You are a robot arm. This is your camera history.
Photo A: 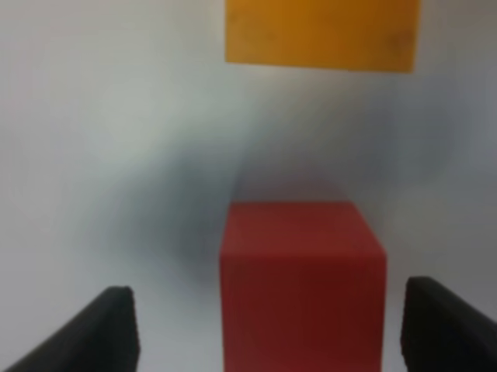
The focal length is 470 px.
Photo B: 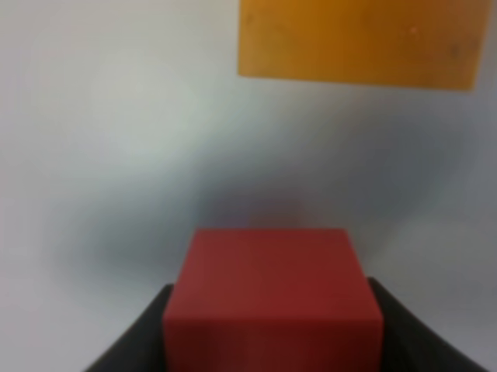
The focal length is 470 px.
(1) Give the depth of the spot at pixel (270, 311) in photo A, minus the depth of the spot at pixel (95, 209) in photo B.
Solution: -2.8 cm
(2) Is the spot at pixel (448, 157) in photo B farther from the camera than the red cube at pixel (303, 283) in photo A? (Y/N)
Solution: Y
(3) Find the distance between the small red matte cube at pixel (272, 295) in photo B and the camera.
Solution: 10.5 cm
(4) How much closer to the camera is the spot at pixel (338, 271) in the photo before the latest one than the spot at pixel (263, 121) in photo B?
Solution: 2.1 cm
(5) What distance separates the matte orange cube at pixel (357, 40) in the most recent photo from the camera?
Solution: 10.1 cm
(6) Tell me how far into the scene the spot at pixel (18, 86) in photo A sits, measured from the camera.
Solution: 13.3 cm
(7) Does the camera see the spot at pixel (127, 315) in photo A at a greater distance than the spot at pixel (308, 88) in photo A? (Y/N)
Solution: N
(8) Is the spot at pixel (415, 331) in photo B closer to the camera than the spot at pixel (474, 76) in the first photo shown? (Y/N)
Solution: Y
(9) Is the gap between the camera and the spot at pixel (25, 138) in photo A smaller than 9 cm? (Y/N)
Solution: N
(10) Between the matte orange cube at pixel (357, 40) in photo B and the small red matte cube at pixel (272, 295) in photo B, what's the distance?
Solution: 5.9 cm
